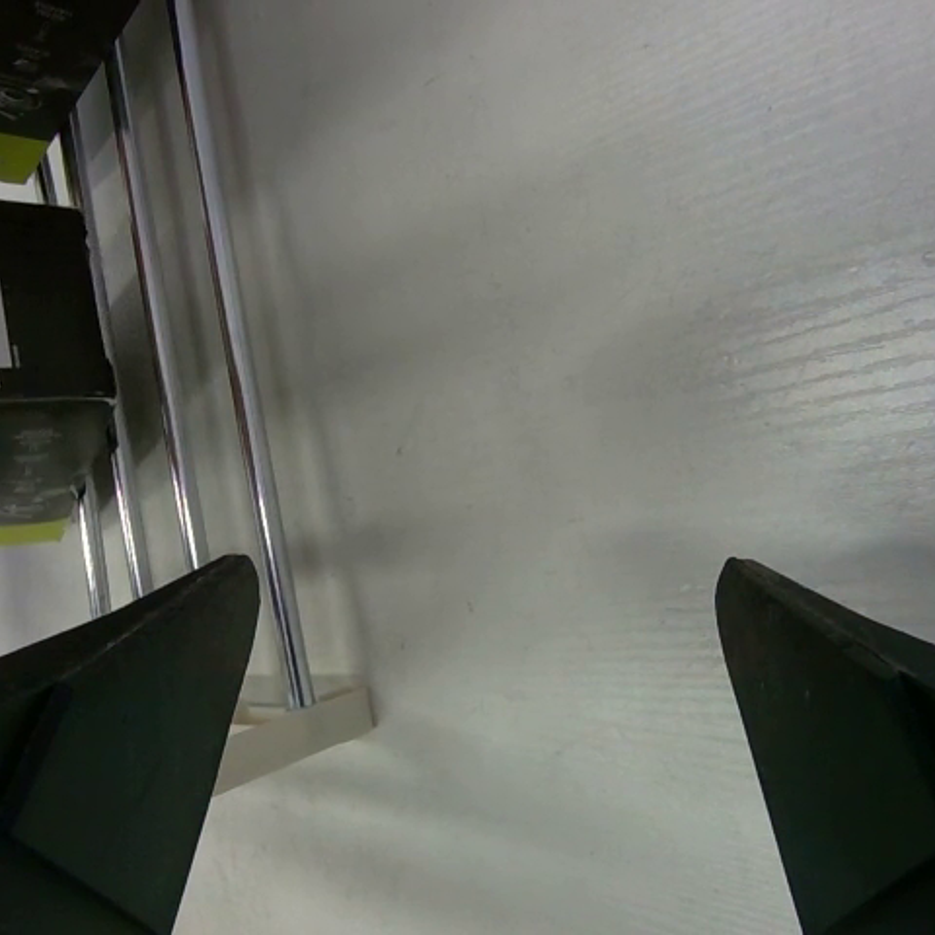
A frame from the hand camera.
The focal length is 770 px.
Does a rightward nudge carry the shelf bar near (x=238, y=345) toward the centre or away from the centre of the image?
Toward the centre.

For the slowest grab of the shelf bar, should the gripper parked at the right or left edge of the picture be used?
Right.

